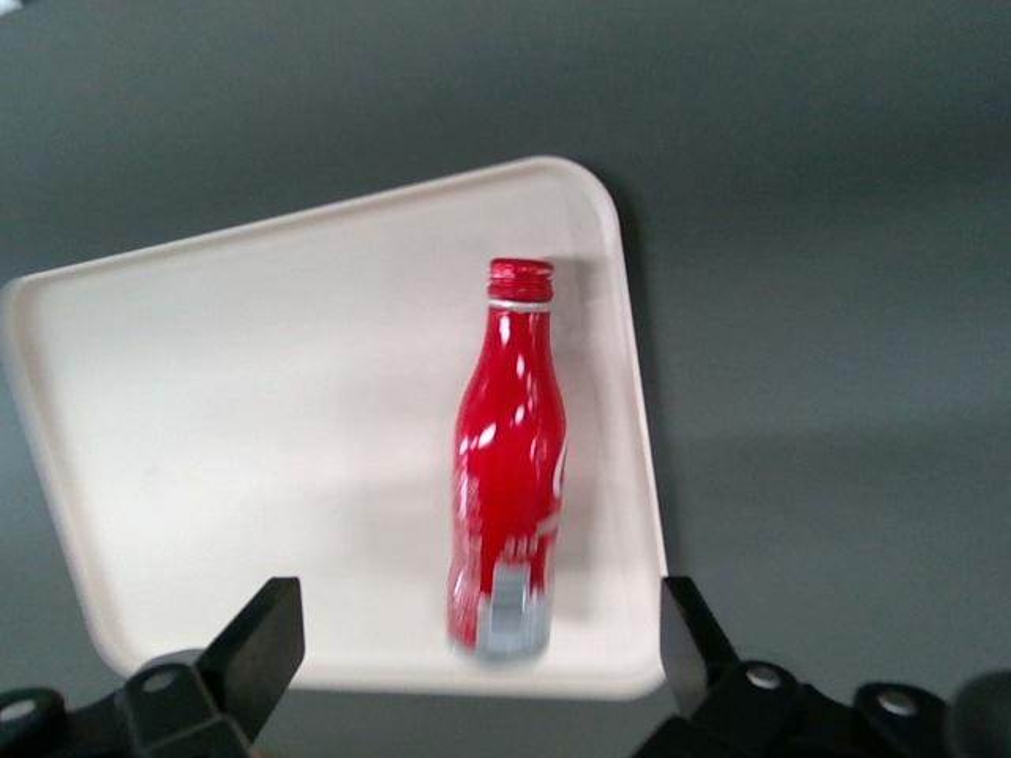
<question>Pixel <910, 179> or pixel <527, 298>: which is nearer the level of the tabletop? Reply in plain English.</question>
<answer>It's pixel <910, 179>.</answer>
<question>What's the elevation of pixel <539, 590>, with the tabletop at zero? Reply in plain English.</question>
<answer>It's 0.033 meters up.</answer>
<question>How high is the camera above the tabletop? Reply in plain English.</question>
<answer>It's 0.288 meters up.</answer>
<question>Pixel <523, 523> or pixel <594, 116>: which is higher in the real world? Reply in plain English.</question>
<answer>It's pixel <523, 523>.</answer>
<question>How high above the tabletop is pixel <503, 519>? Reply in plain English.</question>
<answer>Its height is 0.043 meters.</answer>
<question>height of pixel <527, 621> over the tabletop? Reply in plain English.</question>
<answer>It's 0.037 meters up.</answer>
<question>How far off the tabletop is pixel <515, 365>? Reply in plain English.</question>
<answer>It's 0.033 meters up.</answer>
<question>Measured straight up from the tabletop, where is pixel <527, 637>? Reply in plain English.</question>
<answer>It's 0.037 meters up.</answer>
